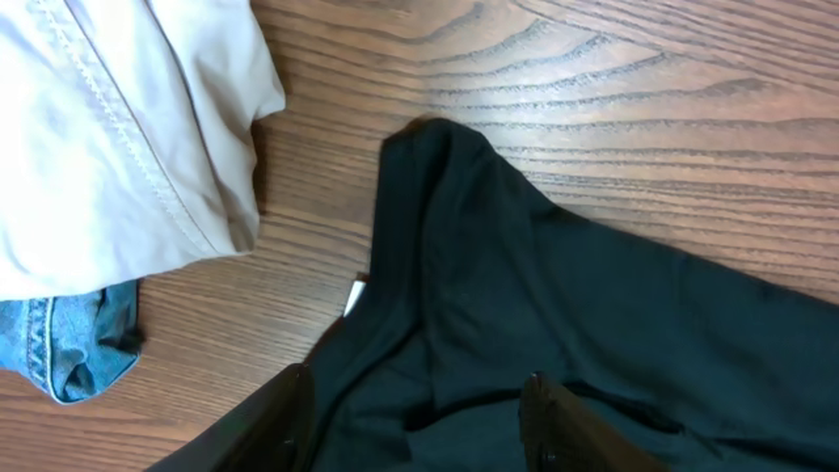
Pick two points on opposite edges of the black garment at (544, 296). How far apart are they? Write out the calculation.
Physical size ≈ 25.3 cm
Edge pixels: (362, 296), (802, 296)
Size in pixels = 802 - 362 = 440 px
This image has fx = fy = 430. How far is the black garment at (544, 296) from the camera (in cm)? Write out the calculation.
Depth = focal length * physical size / size in pixels = 430 * 25.3 / 440 = 24.7 cm
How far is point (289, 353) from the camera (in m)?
0.260
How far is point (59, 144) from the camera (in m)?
0.158
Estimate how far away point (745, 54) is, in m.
0.208
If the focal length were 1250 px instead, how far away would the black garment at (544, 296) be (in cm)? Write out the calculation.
Depth = focal length * physical size / size in pixels = 1250 * 25.3 / 440 = 71.9 cm
